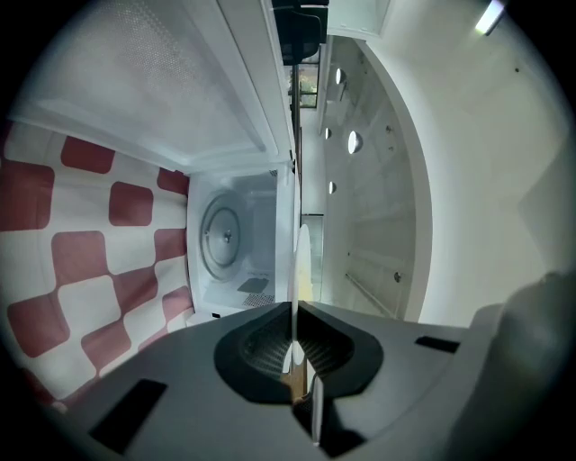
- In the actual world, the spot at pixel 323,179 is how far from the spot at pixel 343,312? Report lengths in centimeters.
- 567.4 centimeters
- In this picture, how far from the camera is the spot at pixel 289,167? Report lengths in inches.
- 8.8 inches
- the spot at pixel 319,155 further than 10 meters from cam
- nope
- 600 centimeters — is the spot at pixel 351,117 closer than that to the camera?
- yep
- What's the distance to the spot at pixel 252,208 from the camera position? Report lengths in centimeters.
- 50.3 centimeters
